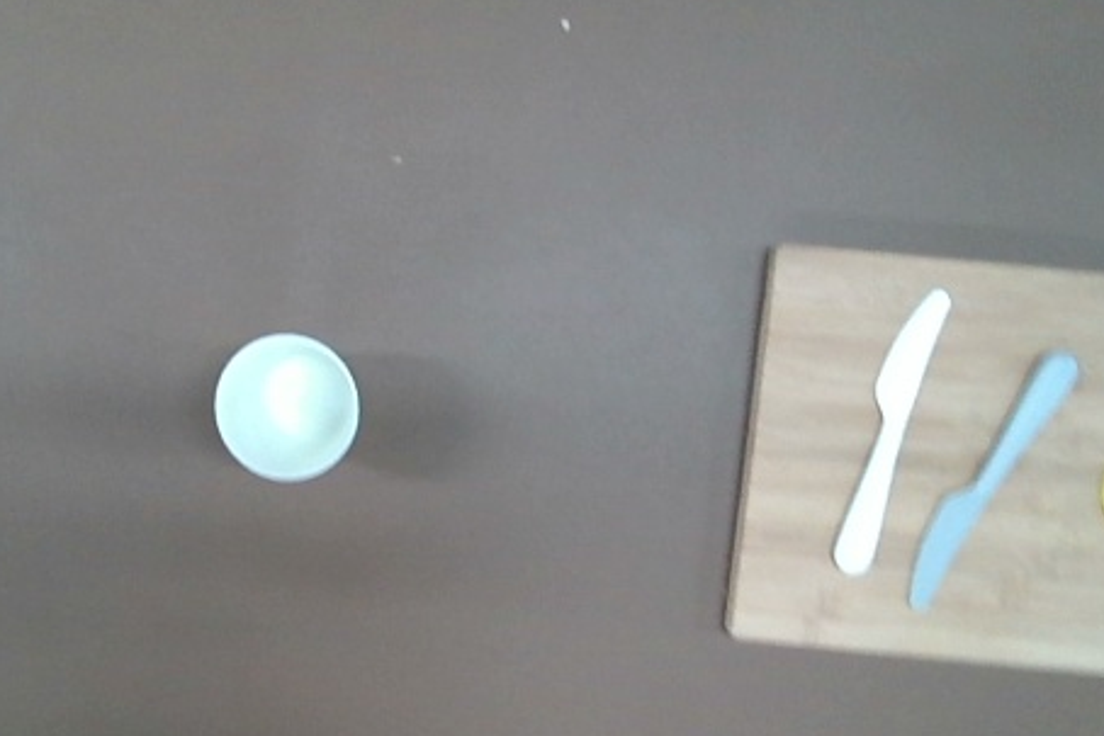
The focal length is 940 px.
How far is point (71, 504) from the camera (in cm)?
58.6
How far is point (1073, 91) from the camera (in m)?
0.544
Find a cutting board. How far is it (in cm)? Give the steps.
Location: (1046, 591)
Endpoints: (978, 662), (1015, 265)
Apparent size = √((1015 - 978)² + (662 - 265)²) = 399 px
Physical size ≈ 23.8 cm
Depth = focal length · physical size / apparent size = 940 · 23.8 / 399 = 56.1 cm
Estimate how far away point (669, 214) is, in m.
0.558
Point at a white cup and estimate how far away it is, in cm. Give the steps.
Location: (285, 392)
Endpoints: (286, 333), (286, 479)
Apparent size = 479 - 333 = 146 px
Physical size ≈ 8.2 cm
Depth = focal length · physical size / apparent size = 940 · 8.2 / 146 = 52.8 cm
